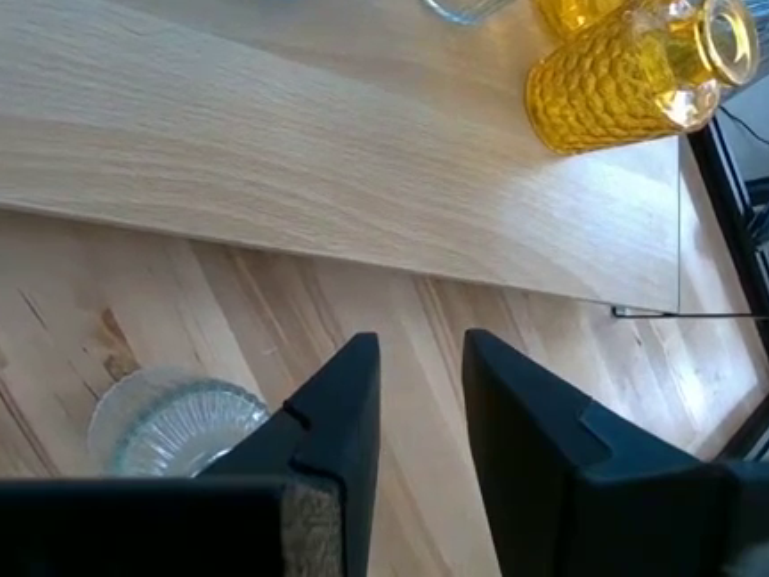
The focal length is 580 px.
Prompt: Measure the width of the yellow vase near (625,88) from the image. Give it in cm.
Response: 6.5 centimeters

